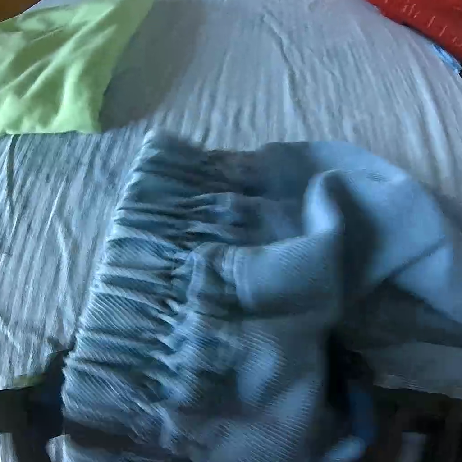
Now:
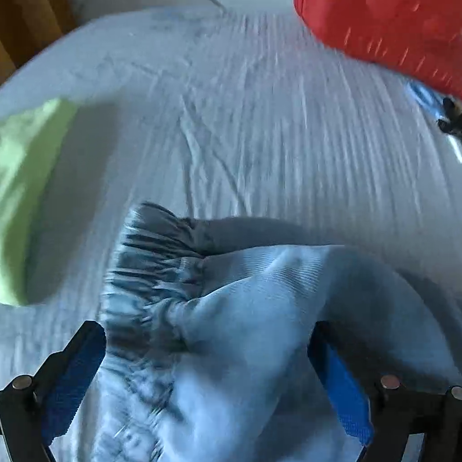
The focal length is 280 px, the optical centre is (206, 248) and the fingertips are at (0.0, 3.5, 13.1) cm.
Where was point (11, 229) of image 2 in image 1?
[97, 54]
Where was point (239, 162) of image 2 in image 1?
[322, 51]
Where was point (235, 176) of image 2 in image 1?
[322, 58]
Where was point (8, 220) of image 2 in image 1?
[93, 47]
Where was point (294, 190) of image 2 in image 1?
[369, 78]
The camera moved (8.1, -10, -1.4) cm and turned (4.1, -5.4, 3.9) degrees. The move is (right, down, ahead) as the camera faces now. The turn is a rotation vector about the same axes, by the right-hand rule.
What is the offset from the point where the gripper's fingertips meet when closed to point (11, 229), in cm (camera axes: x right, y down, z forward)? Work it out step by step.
In image 1: (97, 54)
Lens distortion: too large to triangulate
Depth ~ 17.6 cm
Right of the camera ~ -14.9 cm
Down from the camera ~ -1.5 cm
From the fingertips = (right, down, depth) - fingertips = (-14.9, -1.5, 17.6) - (0.0, 3.5, 13.1) = (-14.9, -5.0, 4.5) cm
Is that point where the fingertips would close? no
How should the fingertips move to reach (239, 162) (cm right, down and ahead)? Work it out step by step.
In image 1: (322, 51)
Lens distortion: too large to triangulate
Depth ~ 19.7 cm
Right of the camera ~ 2.4 cm
Down from the camera ~ -6.3 cm
From the fingertips = (right, down, depth) - fingertips = (2.4, -6.3, 19.7) - (0.0, 3.5, 13.1) = (2.4, -9.8, 6.6) cm
Is that point where the fingertips would close? no
